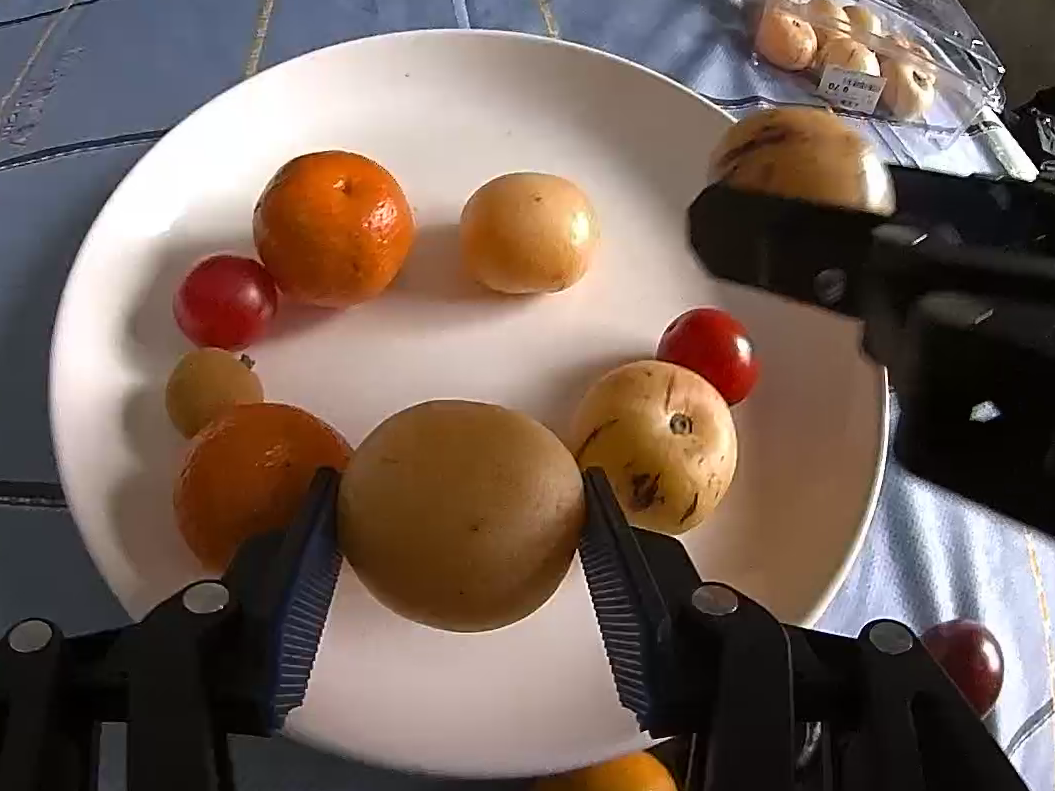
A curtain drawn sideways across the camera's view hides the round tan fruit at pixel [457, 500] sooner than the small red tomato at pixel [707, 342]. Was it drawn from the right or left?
left

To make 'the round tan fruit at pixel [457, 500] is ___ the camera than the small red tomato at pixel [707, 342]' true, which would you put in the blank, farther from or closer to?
closer to

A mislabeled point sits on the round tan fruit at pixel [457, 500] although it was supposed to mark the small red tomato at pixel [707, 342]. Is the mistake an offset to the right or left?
left

